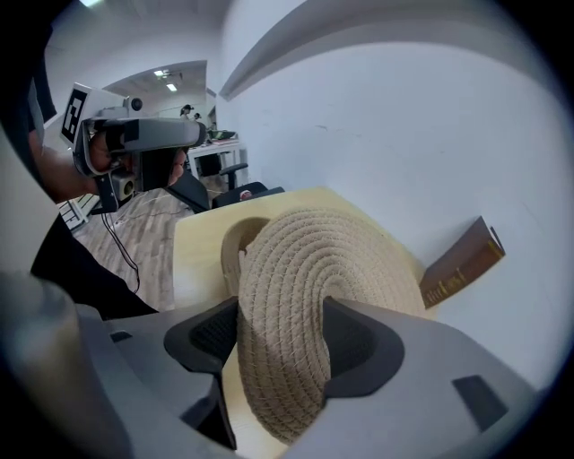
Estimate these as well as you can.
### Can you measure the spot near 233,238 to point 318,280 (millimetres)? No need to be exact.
188

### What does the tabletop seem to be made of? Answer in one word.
Wood

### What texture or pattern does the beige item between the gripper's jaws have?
It has curved rows of coiled, woven rope.

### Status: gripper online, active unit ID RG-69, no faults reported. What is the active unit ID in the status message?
The active unit ID is RG-69.

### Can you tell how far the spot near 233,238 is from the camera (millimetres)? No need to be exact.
241

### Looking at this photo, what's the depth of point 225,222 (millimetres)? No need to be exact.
377

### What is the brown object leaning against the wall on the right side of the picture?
It looks like a brown book with gold lettering on its spine.

